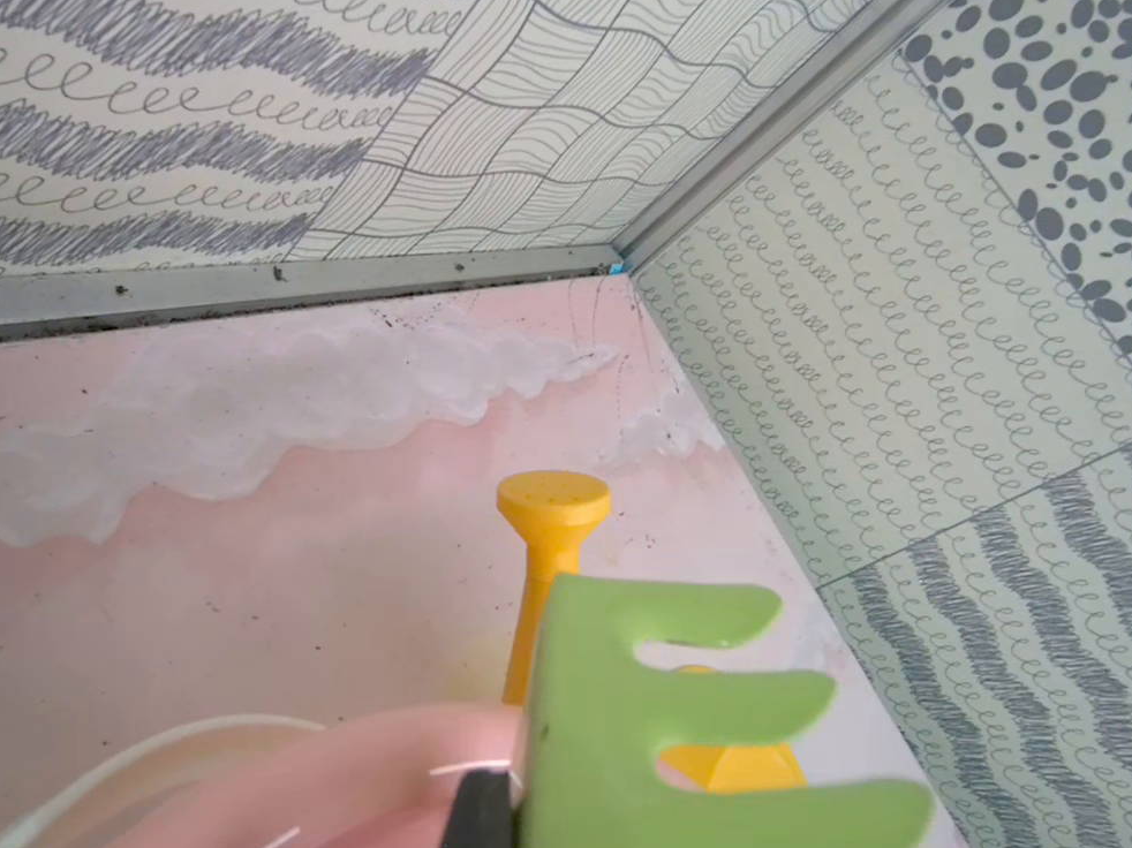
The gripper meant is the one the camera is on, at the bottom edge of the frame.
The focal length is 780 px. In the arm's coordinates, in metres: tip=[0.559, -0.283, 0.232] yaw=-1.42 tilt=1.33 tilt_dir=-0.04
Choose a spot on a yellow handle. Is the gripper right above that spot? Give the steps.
Yellow handle: pixel (558, 504)
Spot straight below the gripper: (518, 812)
Offset right in the image ~ 0.083 m
Offset up in the image ~ 0.132 m
Image right, in the arm's axes = (cos(yaw), sin(yaw)) = (cos(-1.42), sin(-1.42)) = (0.150, -0.989)
Image up, in the arm's axes = (-sin(yaw), cos(yaw)) = (0.989, 0.150)
Move = offset right * image right + offset up * image up = 0.083 * (0.150, -0.989) + 0.132 * (0.989, 0.150) = (0.143, -0.062) m
New position = tip + move = (0.559, -0.283) + (0.143, -0.062) = (0.702, -0.345) m
Length of the move = sqrt(0.143**2 + (-0.062)**2) = 0.156 m
Lined up (within 0.02 m)? 0.156 >= 0.02, so no
